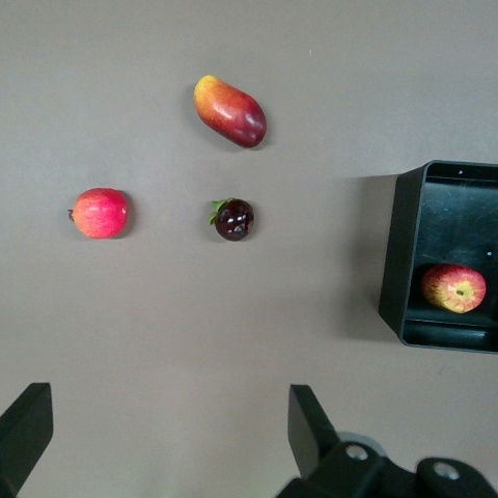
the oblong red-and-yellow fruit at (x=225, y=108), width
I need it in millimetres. 61
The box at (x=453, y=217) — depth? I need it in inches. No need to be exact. 24
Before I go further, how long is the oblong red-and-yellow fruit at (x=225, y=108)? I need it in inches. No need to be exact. 5
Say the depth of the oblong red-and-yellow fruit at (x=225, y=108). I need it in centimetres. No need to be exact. 55
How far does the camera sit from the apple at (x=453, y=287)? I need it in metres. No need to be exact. 0.55
